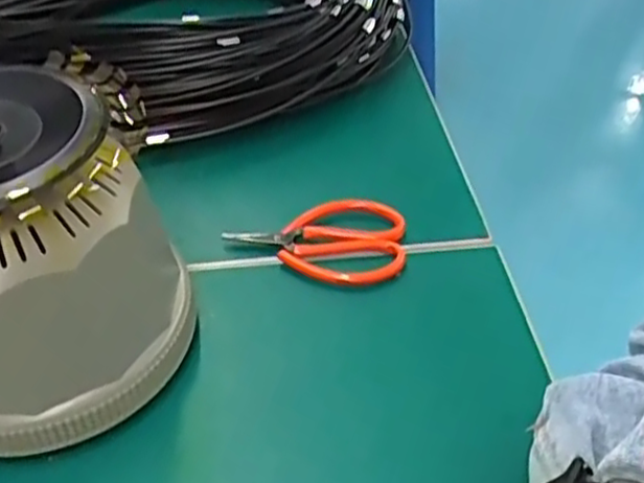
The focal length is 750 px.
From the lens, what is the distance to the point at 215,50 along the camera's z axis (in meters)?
0.56

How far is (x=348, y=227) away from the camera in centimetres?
49.3

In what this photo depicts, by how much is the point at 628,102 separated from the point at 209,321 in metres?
2.20

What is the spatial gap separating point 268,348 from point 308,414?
4.6 cm

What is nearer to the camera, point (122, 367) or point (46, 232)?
point (46, 232)

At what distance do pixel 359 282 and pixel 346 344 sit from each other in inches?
1.69

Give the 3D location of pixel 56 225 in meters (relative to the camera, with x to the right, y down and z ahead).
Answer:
(-0.116, -0.007, 0.329)

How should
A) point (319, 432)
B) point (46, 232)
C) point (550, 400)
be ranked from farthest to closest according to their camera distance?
point (319, 432)
point (550, 400)
point (46, 232)

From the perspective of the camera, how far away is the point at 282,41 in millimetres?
577

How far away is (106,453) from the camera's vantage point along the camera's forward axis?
0.37m

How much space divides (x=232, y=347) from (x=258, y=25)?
263mm

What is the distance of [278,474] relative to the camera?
1.244 feet

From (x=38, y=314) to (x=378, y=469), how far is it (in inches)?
7.33

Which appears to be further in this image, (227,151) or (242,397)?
(227,151)

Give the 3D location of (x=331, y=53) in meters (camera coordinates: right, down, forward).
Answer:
(0.008, -0.153, 0.611)

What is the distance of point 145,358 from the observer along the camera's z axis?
0.38 metres

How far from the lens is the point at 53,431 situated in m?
0.36

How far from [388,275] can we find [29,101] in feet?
0.74

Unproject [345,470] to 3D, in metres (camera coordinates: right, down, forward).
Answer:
(0.012, 0.118, 0.386)

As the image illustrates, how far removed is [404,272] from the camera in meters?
0.47

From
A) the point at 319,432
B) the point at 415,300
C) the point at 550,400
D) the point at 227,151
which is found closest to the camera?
the point at 550,400

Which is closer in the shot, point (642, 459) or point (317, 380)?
point (642, 459)

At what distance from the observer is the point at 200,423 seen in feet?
1.28
